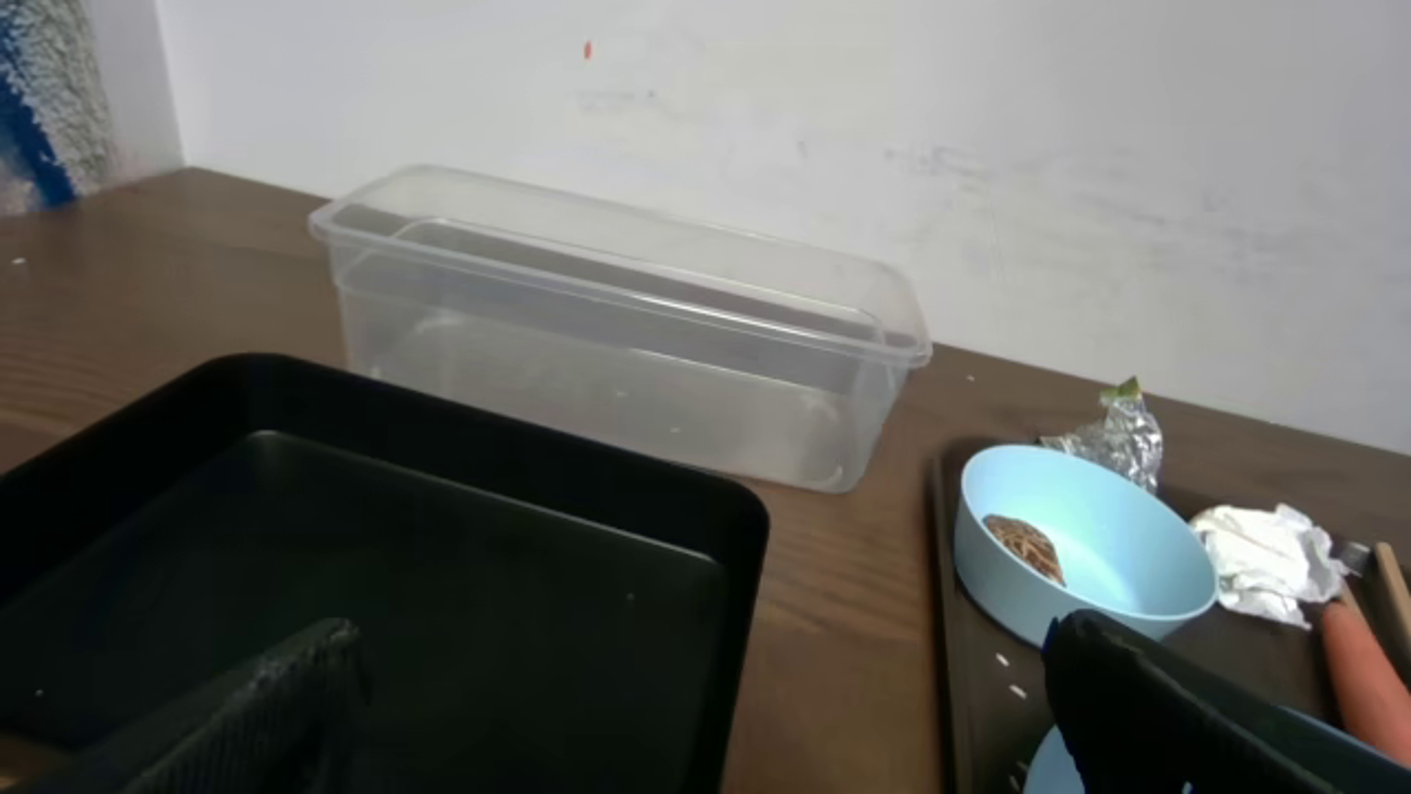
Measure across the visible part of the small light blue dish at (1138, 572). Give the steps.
Actual size ≈ 11.8 cm
Edges: (955, 545), (1200, 545)
Apparent size = 1200 - 955 = 245 px
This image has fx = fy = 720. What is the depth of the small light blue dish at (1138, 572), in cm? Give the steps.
Distance from the camera = focal length * actual size / apparent size = 720 * 11.8 / 245 = 34.7 cm
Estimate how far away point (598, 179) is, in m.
0.589
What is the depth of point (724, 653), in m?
0.287
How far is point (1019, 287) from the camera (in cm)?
58.0
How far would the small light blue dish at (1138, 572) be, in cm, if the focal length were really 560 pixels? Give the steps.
Distance from the camera = focal length * actual size / apparent size = 560 * 11.8 / 245 = 27.0 cm
